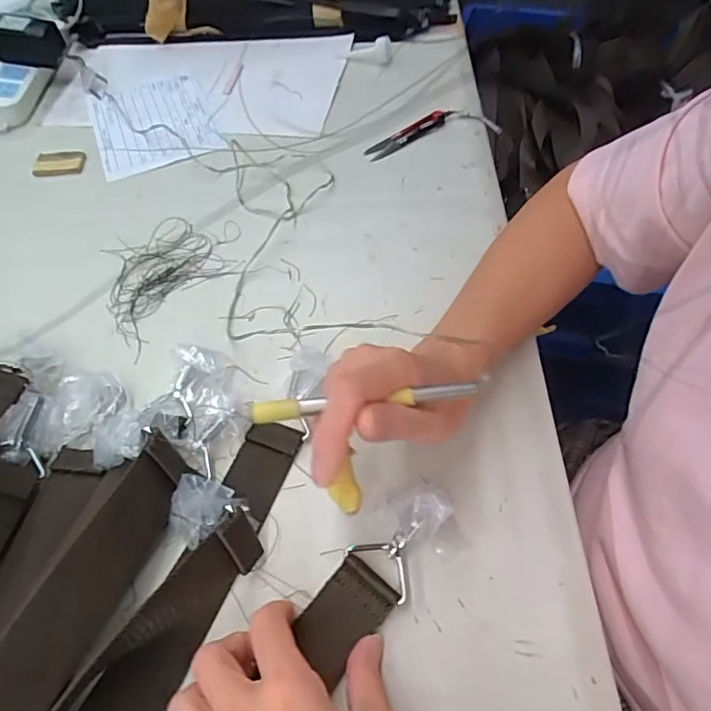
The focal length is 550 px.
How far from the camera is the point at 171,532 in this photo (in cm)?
34.7

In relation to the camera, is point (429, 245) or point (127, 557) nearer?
point (127, 557)

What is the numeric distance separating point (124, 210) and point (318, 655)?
1.553ft

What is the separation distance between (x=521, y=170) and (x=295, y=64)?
15.95 inches

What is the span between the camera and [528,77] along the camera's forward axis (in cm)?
113.4

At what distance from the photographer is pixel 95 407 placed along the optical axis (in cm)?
40.5

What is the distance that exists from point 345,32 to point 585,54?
2.512ft

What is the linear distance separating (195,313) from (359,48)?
50.7cm

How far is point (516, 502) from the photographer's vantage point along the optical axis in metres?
0.36

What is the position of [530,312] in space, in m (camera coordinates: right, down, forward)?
(0.127, -0.031, 0.406)

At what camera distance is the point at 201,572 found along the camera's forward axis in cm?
30.9

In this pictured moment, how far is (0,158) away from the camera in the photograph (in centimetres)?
63.3

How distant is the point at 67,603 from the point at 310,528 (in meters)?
0.14

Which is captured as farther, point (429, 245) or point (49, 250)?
point (49, 250)

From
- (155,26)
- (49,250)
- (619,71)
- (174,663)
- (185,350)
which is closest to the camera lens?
(174,663)

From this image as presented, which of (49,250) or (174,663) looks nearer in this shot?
(174,663)

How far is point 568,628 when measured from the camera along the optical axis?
0.31 m

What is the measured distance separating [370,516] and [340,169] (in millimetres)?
395

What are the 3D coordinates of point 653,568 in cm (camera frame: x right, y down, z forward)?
(17.0, 12.2, 31.9)

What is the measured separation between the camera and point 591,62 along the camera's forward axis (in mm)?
1285

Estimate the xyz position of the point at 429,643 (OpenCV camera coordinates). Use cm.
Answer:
(4.2, 16.6, 31.3)

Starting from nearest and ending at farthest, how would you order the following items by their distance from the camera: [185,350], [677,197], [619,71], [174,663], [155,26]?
[174,663]
[677,197]
[185,350]
[155,26]
[619,71]

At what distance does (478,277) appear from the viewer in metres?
0.42
